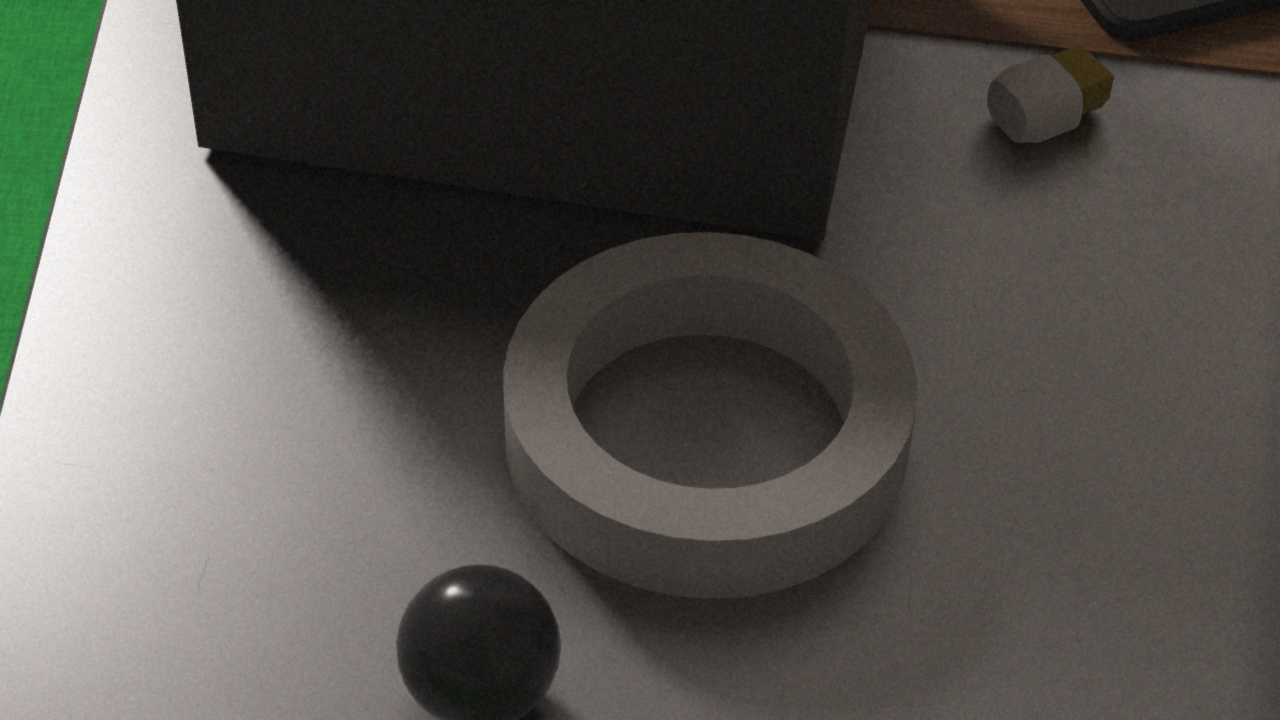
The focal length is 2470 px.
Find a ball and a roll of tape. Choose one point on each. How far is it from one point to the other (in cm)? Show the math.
Ball: at (478, 645), depth ≈ 57.9 cm
Roll of tape: at (695, 522), depth ≈ 62.1 cm
Offset in the image plane ≈ 5.8 cm
Depth offset = 62.1 - 57.9 = 4.2 cm
Straight-line distance = √(offset in the image plane² + depth offset²) = √(5.8² + 4.2²) = 7.2 cm
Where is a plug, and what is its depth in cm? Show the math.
Location: (1048, 94)
Opposite edges: (992, 116), (1110, 72)
Apparent span = √((1110 - 992)² + (116 - 72)²) = 126 px
Physical span ≈ 3.8 cm
Distance from the camera = focal length · physical span / apparent span = 2470 · 3.8 / 126 = 74.5 cm
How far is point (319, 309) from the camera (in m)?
0.701
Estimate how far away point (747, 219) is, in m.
0.720
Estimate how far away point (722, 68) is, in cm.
68.0
